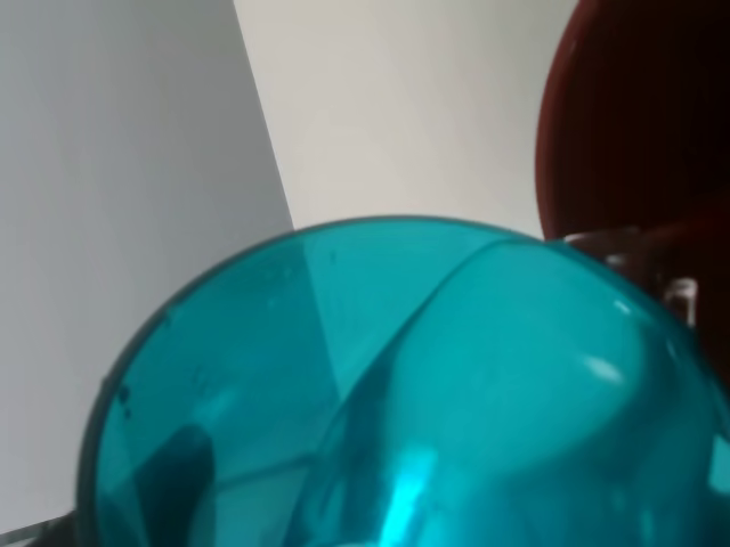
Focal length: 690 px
Q1. Say which is more distant from the camera: pixel 56,258 or pixel 447,173.
A1. pixel 56,258

Q2. Give the depth of pixel 587,215 relative to the camera. Roughly is fine. Don't use digits.
A2. one hundred thirty-four millimetres

Q3. Looking at this photo, what's the depth of pixel 527,169? Roughly is fine. Don't use digits.
A3. two hundred twenty-seven millimetres

Q4. Quick one: depth of pixel 556,80? Roughly is fine. Don't use digits.
A4. one hundred twenty-one millimetres

